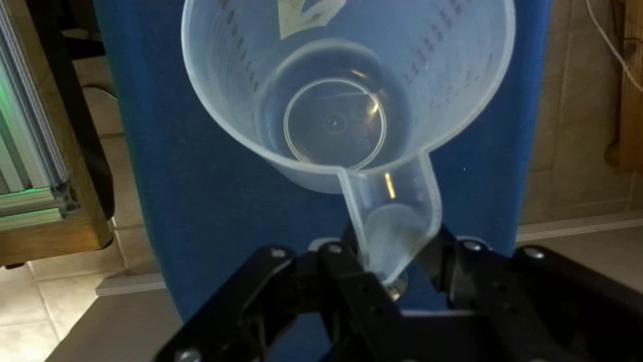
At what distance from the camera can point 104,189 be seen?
0.433m

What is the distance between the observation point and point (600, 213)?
147.4 cm

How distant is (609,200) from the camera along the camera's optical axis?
4.855ft

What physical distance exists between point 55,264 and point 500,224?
1276mm

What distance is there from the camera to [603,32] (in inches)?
49.46

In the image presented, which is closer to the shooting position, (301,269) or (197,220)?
(301,269)

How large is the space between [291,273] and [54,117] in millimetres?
374

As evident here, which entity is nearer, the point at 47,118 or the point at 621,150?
the point at 47,118

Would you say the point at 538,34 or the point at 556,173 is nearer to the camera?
the point at 538,34

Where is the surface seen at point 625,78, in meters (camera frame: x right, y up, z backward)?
(1.071, 0.374, -1.310)

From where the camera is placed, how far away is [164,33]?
0.884ft

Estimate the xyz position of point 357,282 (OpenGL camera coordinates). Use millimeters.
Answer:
(9, -27, -100)

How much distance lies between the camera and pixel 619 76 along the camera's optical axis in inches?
51.92

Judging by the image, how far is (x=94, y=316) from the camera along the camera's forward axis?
1027 mm

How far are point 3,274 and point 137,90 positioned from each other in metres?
1.244

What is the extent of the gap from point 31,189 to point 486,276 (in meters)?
0.410

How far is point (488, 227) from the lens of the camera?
0.339m

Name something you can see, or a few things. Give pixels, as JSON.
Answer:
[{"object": "measuring jug", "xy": [346, 115]}]
